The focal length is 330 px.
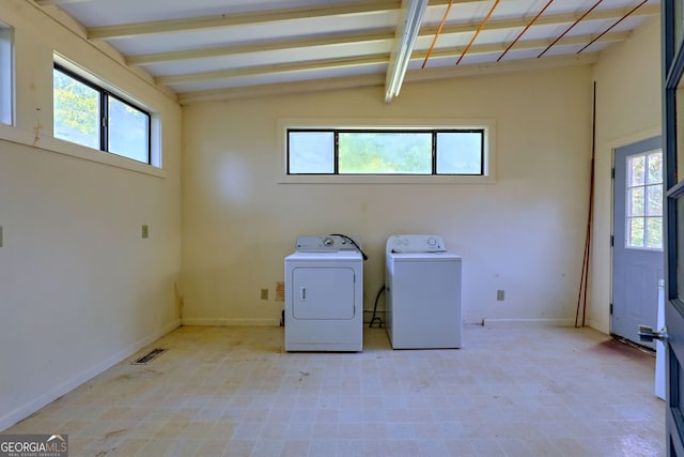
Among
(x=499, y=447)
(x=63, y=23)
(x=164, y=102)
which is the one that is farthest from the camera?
(x=164, y=102)

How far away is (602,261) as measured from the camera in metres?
3.52

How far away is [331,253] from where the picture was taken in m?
3.37

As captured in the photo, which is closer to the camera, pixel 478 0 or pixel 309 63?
pixel 478 0

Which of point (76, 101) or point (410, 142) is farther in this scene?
point (410, 142)

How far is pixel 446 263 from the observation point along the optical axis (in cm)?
300

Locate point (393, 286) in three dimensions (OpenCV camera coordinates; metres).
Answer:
(0.48, 0.53, 3.05)

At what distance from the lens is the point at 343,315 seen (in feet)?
9.71

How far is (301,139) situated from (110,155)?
72.4 inches

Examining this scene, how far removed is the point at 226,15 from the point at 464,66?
2.47 meters

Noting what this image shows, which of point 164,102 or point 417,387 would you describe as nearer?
point 417,387

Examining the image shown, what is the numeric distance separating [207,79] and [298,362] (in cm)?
274

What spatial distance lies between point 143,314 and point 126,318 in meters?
0.24

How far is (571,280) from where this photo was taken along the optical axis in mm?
3709

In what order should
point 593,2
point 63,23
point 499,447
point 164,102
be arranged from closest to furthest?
1. point 499,447
2. point 63,23
3. point 593,2
4. point 164,102

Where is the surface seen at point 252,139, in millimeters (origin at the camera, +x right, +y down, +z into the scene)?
(-995, -989, 3699)

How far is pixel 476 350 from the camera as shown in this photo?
9.86 ft

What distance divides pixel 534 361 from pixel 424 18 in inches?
117

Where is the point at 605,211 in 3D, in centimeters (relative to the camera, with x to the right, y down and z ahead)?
(276, -18, 347)

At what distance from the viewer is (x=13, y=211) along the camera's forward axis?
74.5 inches

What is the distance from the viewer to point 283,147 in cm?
369

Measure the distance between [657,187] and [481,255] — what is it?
1.60 meters

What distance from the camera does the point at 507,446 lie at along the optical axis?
5.64 feet
